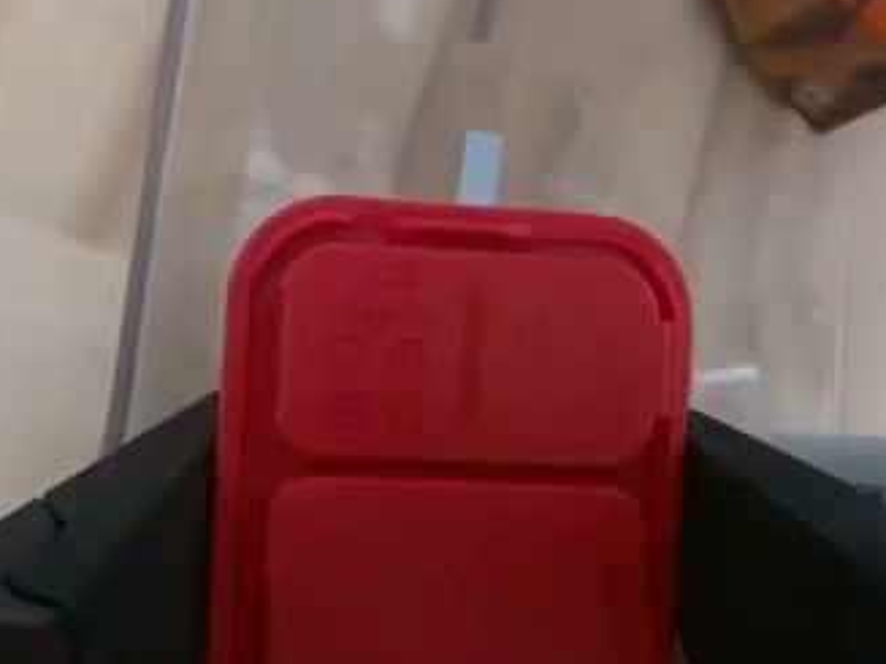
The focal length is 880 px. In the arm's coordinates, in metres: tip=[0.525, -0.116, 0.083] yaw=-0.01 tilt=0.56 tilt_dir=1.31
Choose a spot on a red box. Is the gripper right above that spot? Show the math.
Red box: pixel (461, 340)
Where the gripper would land: (458, 425)
Gap right in the image ≈ -0.005 m
Gap up in the image ≈ 0.008 m
Image right, in the arm's axes = (cos(yaw), sin(yaw)) = (cos(-0.01), sin(-0.01)) = (1.000, -0.010)
Image up, in the arm's axes = (-sin(yaw), cos(yaw)) = (0.010, 1.000)
Move = gap right · image right + gap up · image up = -0.005 · (1.000, -0.010) + 0.008 · (0.010, 1.000) = (-0.005, 0.008) m
Goal = tip + move = (0.525, -0.116) + (-0.005, 0.008) = (0.520, -0.108) m
Distance to move = √((-0.005)² + 0.008²) = 0.009 m
Lined up (within 0.02 m)? 0.009 < 0.02, so yes
